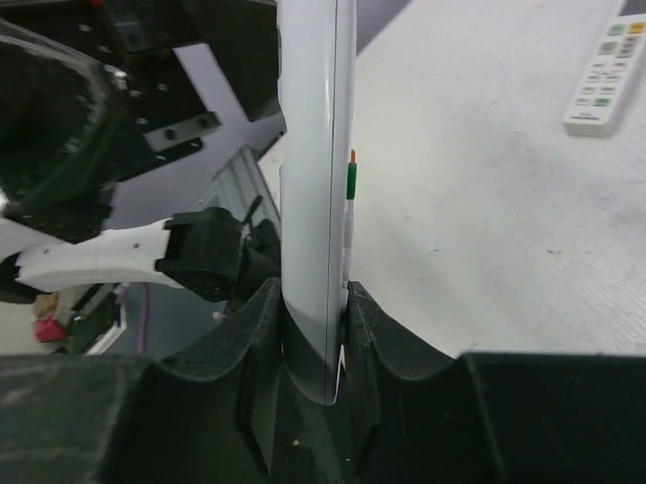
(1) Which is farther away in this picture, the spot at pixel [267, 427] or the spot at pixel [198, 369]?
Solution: The spot at pixel [267, 427]
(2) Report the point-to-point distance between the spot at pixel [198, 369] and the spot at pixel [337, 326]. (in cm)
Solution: About 5.7 cm
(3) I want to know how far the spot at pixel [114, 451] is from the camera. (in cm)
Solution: About 3.2 cm
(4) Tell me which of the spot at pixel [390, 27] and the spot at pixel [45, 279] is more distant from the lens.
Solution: The spot at pixel [390, 27]
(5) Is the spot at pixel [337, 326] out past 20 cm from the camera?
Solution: Nope
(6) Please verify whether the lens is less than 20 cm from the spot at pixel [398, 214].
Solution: Nope
